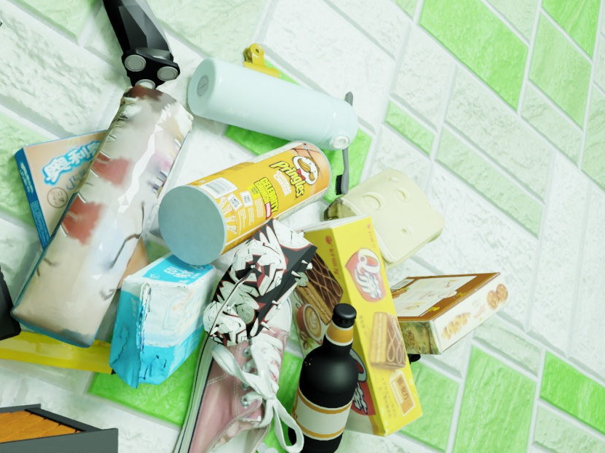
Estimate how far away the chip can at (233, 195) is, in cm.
68.1
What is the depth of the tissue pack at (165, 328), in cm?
60.5
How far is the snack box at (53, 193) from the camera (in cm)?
63.0
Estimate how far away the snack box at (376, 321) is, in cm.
74.6
